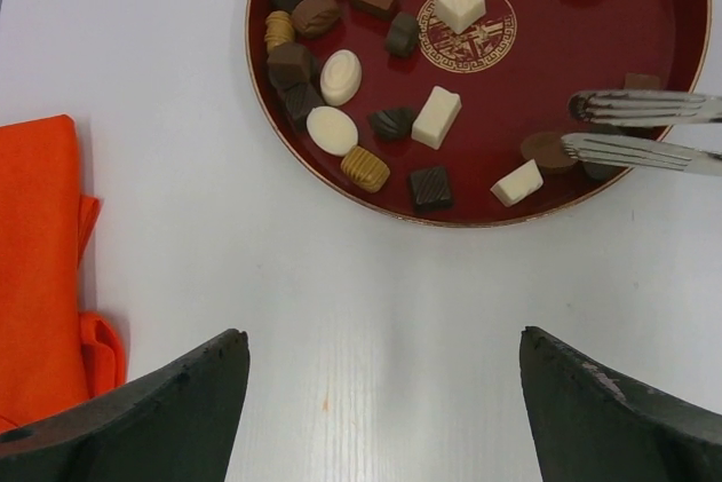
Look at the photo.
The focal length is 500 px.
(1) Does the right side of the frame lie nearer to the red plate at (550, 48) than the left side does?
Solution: yes
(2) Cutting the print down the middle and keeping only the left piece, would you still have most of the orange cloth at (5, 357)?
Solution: yes
